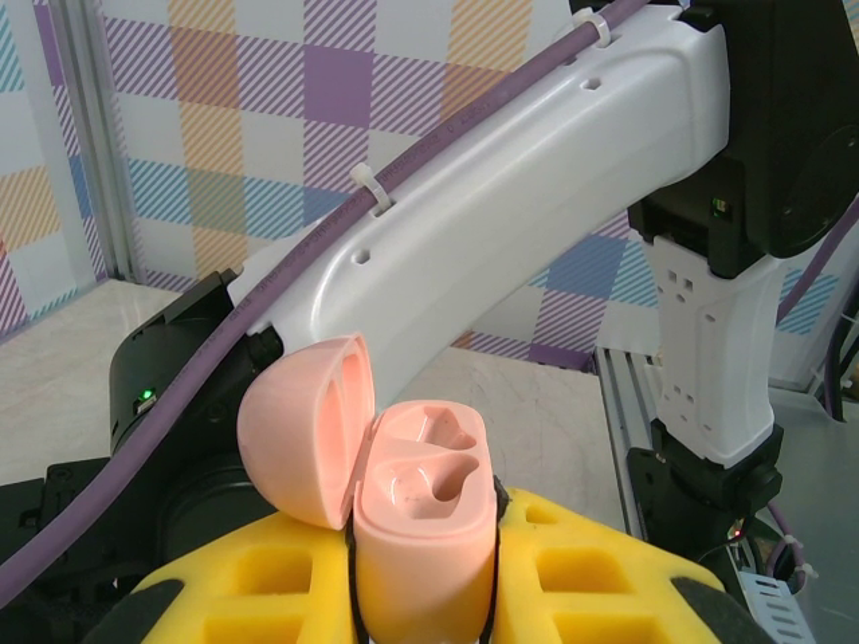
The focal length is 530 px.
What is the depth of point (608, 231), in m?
0.679
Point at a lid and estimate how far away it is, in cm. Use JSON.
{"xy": [309, 409], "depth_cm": 7.5}
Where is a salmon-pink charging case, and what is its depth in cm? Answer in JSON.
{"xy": [412, 470], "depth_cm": 8.3}
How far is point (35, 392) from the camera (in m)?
0.547
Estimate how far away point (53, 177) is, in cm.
68.7
